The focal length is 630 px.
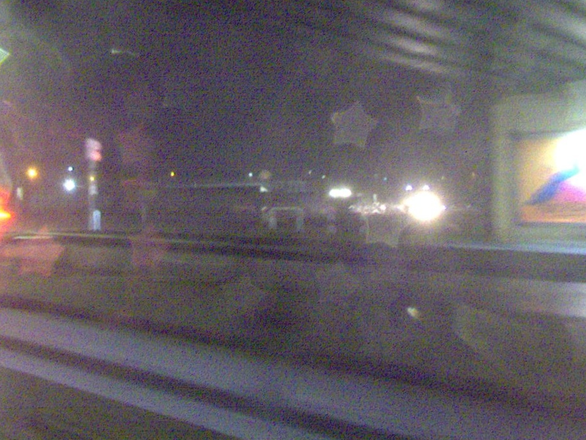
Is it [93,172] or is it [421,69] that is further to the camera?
[93,172]

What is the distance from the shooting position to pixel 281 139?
30122 millimetres

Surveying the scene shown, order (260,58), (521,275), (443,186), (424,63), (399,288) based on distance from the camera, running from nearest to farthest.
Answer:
(521,275), (399,288), (424,63), (260,58), (443,186)

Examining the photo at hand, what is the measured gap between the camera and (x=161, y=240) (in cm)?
1043

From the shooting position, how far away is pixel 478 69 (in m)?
18.3

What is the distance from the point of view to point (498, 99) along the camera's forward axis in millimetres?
22180

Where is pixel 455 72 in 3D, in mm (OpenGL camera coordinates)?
(4383, 4030, -18638)

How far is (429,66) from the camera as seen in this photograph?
17828 millimetres

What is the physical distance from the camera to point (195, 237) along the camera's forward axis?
33.1ft

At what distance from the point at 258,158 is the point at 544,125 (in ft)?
41.8

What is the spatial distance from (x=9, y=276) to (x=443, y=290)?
7517mm

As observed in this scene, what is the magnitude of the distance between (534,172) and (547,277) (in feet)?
49.3

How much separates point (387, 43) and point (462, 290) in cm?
608

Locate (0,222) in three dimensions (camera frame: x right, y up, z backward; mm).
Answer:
(-8114, -103, -16601)

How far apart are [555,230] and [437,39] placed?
919 centimetres

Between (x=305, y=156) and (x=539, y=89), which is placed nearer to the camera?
(x=539, y=89)

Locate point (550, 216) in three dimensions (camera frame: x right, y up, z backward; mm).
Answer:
(7728, 181, -21546)

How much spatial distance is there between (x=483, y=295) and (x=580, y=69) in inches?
478

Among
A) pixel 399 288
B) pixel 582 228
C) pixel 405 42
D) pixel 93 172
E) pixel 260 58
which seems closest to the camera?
pixel 399 288

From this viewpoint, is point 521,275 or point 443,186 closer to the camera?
point 521,275

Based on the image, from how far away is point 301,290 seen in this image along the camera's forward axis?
1107 centimetres

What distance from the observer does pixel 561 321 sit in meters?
21.4

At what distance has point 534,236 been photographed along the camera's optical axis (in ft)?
71.6
